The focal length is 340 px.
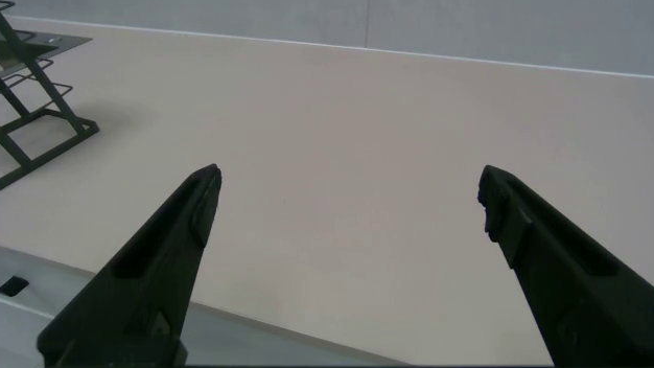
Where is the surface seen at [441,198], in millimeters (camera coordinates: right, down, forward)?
(131, 16, 389)

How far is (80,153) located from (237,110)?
22.5 centimetres

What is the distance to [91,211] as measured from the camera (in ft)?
1.244

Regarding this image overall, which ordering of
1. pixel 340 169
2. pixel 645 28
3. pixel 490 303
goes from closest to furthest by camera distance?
pixel 490 303
pixel 340 169
pixel 645 28

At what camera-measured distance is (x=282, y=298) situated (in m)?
0.299

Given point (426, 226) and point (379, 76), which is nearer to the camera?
point (426, 226)

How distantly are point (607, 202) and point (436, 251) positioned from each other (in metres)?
0.223

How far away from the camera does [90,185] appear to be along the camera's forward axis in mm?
412

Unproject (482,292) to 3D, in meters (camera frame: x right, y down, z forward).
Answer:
(0.139, 0.097, 0.304)

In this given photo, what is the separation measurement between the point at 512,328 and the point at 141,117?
1.828ft

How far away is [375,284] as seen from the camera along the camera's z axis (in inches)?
12.19

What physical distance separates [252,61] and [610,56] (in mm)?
706

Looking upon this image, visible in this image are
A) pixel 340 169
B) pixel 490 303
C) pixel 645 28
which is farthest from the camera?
pixel 645 28

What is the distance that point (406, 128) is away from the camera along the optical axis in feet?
1.657

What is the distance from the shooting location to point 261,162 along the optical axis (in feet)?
1.451

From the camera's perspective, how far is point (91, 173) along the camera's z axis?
0.430 meters

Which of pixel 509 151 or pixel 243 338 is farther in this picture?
pixel 509 151

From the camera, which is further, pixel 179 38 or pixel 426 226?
pixel 179 38

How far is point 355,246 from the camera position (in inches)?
13.41

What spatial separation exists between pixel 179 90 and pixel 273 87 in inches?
6.38

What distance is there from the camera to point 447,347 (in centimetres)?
27.0

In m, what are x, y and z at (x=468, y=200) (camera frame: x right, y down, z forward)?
(0.161, 0.018, 0.387)

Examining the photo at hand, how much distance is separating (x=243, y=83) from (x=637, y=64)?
760 mm
